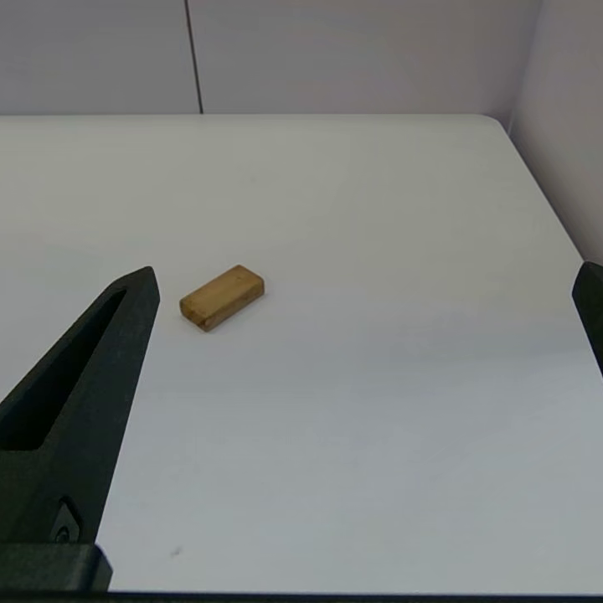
What's the overall length of the rectangular block near [223, 296], in millimeters? Answer in JSON.
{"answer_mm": 63}
